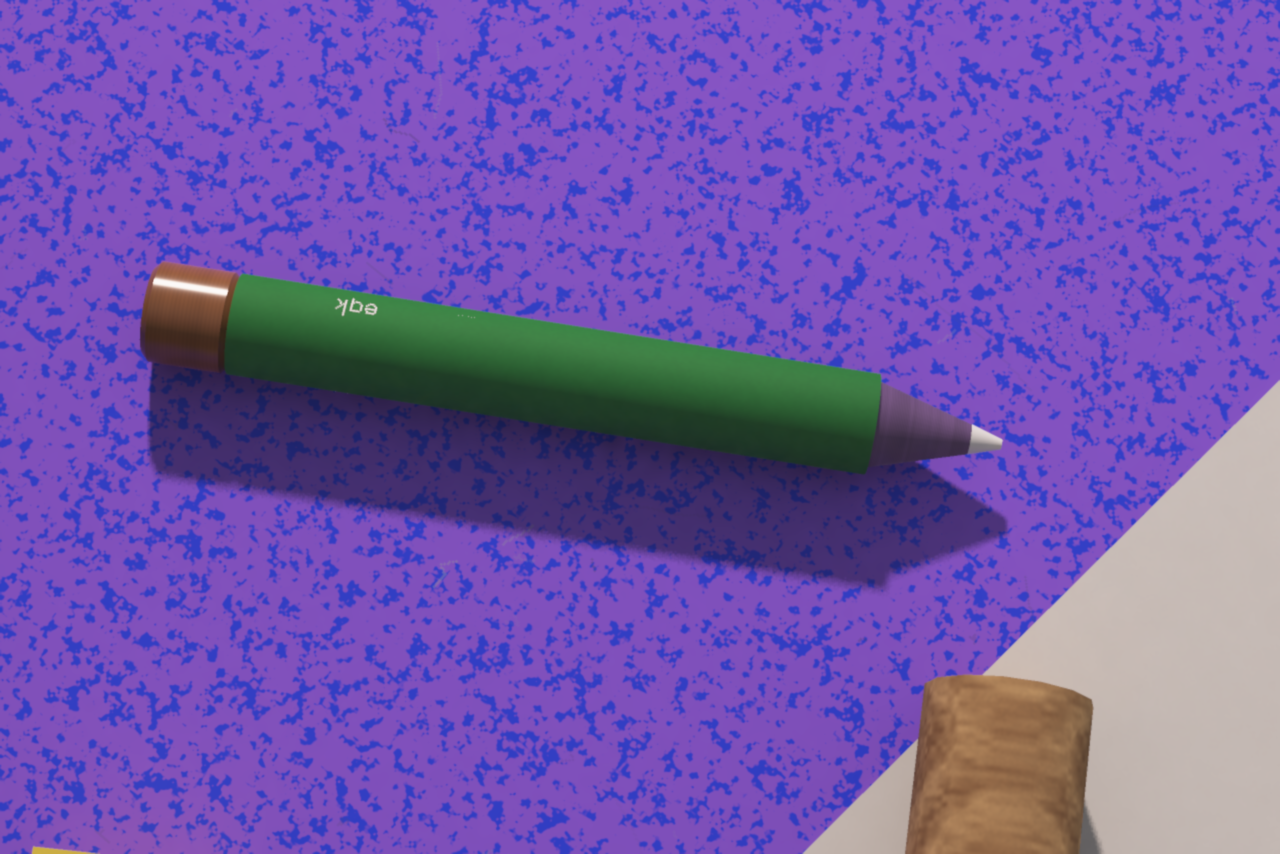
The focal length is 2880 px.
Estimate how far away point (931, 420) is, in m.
0.435
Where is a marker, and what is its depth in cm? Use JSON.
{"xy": [541, 372], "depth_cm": 43.1}
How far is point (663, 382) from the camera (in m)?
0.431
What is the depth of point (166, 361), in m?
0.436
